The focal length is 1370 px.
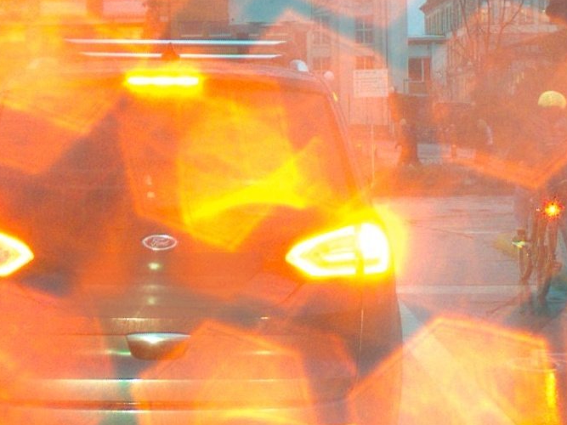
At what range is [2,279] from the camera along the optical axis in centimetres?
464

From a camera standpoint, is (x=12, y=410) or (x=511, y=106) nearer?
(x=12, y=410)

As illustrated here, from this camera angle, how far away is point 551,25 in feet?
41.0

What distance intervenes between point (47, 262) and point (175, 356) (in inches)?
20.8

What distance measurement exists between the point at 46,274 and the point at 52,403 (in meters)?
0.44

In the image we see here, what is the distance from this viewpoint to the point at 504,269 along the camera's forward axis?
1266cm

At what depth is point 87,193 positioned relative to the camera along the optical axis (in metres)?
4.71

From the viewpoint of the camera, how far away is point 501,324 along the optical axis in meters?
12.7

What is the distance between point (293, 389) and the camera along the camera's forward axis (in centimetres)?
470

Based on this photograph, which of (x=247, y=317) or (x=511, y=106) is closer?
(x=247, y=317)

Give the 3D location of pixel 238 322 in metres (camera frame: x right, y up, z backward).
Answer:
(-0.15, -0.36, -4.71)

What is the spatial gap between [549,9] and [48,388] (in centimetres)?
884

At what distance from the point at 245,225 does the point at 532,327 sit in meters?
8.21

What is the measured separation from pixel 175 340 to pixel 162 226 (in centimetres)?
37

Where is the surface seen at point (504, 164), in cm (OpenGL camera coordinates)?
(203, 42, -1262)

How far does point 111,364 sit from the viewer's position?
4677mm

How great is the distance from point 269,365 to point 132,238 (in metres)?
0.63

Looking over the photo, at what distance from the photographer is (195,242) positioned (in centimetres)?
477

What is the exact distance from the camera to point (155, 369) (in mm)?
4679

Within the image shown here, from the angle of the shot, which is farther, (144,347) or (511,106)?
(511,106)

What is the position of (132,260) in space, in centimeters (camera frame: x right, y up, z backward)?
(-52, -15, -470)
